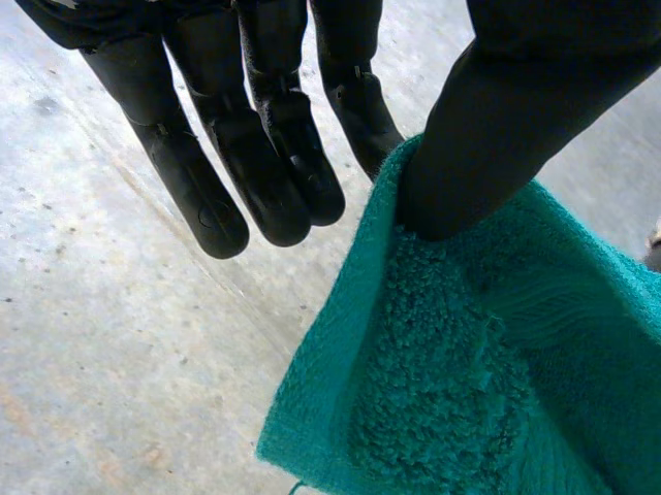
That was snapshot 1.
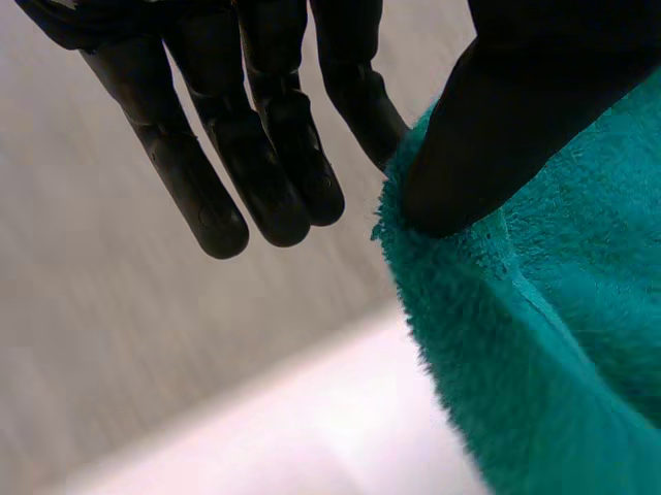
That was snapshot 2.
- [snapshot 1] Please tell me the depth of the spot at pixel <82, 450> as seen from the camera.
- About 57.7 centimetres
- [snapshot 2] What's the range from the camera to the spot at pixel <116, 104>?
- About 50.8 centimetres
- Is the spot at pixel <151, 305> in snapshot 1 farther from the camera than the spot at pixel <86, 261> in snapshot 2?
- Yes
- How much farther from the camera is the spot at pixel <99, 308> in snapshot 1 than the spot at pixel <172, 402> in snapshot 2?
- 9.0 centimetres
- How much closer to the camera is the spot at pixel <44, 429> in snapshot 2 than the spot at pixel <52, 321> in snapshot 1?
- 11.7 centimetres
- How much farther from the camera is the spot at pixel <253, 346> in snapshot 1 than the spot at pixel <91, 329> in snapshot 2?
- 17.1 centimetres
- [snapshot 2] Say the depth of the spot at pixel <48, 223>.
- About 49.4 centimetres
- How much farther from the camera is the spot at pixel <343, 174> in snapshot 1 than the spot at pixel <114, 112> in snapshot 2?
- 36.5 centimetres
